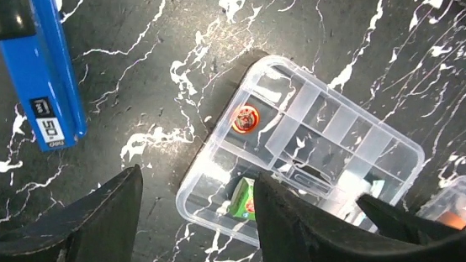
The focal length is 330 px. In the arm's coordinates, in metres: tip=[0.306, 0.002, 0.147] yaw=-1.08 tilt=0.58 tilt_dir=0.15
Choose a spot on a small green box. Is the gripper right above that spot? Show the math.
Small green box: at (242, 203)
Where the gripper would land: (164, 106)
Offset right in the picture ≈ 0.063 m
Offset up in the picture ≈ -0.085 m
Picture right, in the arm's axes = (cos(yaw), sin(yaw)) = (cos(-1.08), sin(-1.08)) = (0.471, -0.882)
Picture up, in the arm's axes = (-sin(yaw), cos(yaw)) = (0.882, 0.471)
Move = offset right × picture right + offset up × picture up = 0.063 × (0.471, -0.882) + (-0.085) × (0.882, 0.471) = (-0.045, -0.096) m
New position = tip + move = (0.306, 0.002) + (-0.045, -0.096) = (0.261, -0.094) m
Distance to move = √((-0.045)² + (-0.096)²) = 0.106 m
Lined up (within 0.02 m)? 0.106 ≥ 0.02, so no
